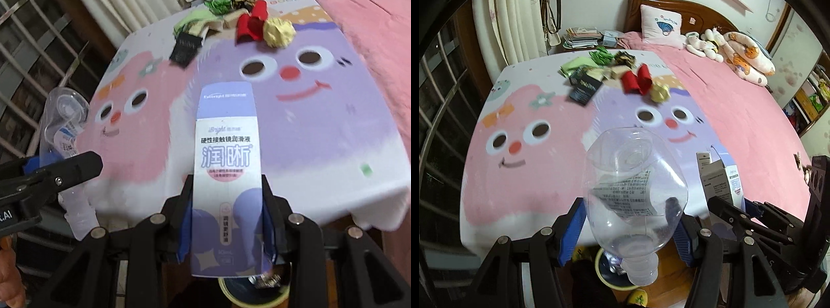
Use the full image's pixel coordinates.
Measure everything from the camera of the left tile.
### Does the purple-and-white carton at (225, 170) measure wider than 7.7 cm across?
no

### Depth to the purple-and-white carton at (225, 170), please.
Looks like 10.0 cm.

